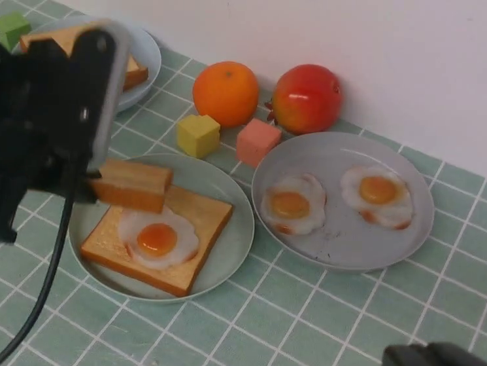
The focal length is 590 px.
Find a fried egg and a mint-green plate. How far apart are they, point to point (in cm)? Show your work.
Fried egg: pixel (157, 239), depth ≈ 57.1 cm
Mint-green plate: pixel (236, 241), depth ≈ 59.4 cm
Offset in the image plane ≈ 7.8 cm
Depth offset = 59.4 − 57.1 = 2.3 cm
Total distance = √(offset in the image plane² + depth offset²) = √(7.8² + 2.3²) = 8.1 cm
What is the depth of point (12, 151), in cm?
36.9
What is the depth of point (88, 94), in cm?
34.8
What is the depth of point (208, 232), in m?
0.584
